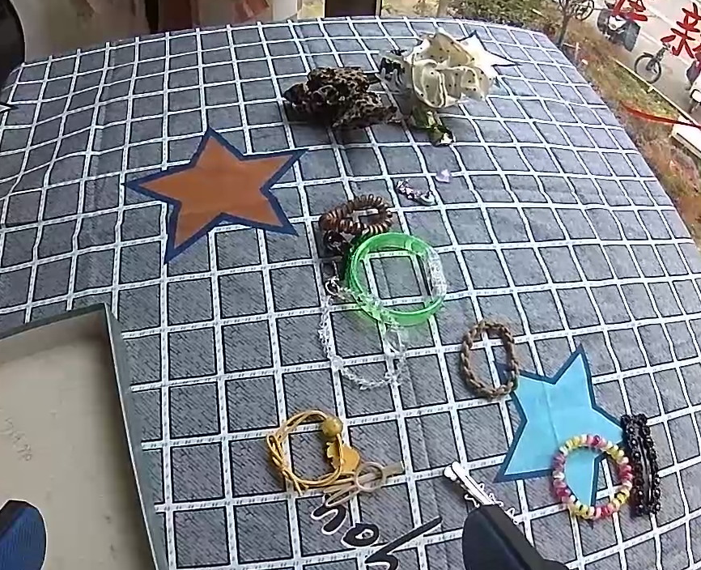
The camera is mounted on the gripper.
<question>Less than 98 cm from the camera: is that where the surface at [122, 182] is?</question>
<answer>Yes.</answer>
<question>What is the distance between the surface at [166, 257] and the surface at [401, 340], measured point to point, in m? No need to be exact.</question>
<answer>My estimate is 0.20 m.</answer>
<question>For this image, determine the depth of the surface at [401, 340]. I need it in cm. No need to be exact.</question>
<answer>36 cm, roughly.</answer>
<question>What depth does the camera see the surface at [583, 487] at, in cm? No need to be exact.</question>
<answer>Roughly 32 cm from the viewpoint.</answer>
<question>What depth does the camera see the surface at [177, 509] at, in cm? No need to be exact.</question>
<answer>Approximately 28 cm.</answer>
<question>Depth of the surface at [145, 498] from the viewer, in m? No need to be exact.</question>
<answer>Estimated at 0.26 m.</answer>
